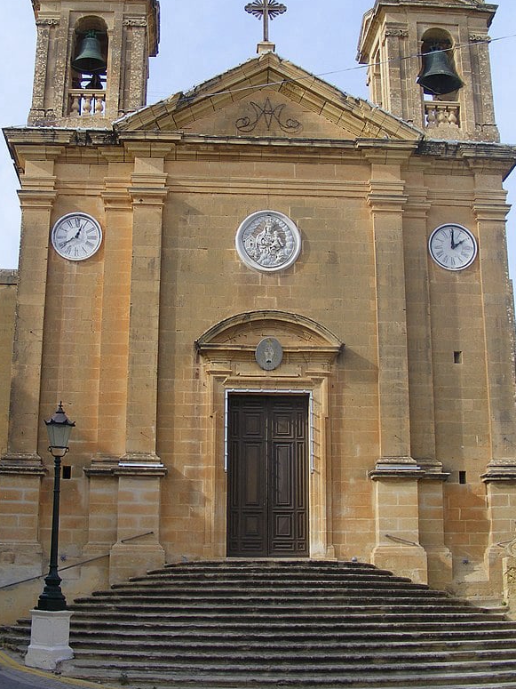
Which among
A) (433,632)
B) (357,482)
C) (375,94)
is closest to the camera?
(433,632)

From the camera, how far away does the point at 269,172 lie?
19.1 m

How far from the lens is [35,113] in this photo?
19.3 m

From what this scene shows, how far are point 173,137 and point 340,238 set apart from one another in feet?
11.4

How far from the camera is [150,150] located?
18749 mm

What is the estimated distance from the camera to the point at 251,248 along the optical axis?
18.7m

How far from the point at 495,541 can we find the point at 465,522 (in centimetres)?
56

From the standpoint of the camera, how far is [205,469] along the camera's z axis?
17667mm

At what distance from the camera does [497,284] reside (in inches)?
748

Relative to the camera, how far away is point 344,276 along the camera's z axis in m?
18.7

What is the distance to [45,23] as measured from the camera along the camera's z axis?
19895mm

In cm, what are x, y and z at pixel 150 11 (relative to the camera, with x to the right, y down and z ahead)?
(-208, -646, 2022)

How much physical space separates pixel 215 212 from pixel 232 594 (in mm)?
6794

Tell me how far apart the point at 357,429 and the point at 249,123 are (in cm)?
596

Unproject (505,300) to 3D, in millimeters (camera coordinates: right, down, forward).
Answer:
(4423, -780, 18929)

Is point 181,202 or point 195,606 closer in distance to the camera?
point 195,606

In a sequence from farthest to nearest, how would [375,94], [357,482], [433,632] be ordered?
[375,94] → [357,482] → [433,632]

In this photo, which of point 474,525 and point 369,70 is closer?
point 474,525

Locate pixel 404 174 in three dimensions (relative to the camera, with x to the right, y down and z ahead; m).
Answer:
(2.70, -3.12, 19.39)

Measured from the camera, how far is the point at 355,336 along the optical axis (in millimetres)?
18412

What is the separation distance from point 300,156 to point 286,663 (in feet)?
30.2

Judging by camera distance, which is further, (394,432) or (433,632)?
(394,432)

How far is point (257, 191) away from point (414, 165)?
298cm
